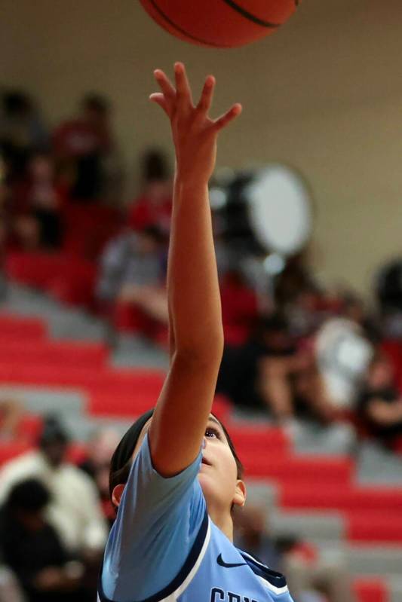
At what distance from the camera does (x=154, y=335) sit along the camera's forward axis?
56.8ft

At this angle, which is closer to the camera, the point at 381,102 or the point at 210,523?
the point at 210,523

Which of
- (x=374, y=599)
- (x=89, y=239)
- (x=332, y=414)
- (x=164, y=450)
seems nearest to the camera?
(x=164, y=450)

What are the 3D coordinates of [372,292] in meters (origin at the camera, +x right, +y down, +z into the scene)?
(1.59, -0.08, 21.10)

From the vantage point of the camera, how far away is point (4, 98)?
74.5ft

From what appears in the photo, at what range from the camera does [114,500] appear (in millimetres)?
3878

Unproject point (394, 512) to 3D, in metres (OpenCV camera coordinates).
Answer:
(1.28, 1.40, 15.13)

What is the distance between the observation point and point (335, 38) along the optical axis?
2182 cm

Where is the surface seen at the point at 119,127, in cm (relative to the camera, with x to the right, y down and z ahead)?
(-83, -177, 2330)

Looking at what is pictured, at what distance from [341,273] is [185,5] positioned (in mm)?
17593

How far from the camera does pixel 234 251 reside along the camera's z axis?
61.2 feet

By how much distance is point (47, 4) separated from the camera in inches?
932

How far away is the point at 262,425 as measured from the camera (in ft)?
51.6

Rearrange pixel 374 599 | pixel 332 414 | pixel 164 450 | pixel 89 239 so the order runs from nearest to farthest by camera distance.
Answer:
1. pixel 164 450
2. pixel 374 599
3. pixel 332 414
4. pixel 89 239

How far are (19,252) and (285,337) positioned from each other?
314 cm

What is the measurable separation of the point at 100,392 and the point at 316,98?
292 inches

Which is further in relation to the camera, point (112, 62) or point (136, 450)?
point (112, 62)

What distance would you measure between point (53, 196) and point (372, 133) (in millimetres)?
3584

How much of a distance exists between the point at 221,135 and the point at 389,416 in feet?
21.6

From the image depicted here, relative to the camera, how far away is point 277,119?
22.4m

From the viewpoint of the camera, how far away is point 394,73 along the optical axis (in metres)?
21.3

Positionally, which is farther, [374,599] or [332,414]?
[332,414]

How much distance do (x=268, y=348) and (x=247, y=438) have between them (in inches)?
45.6
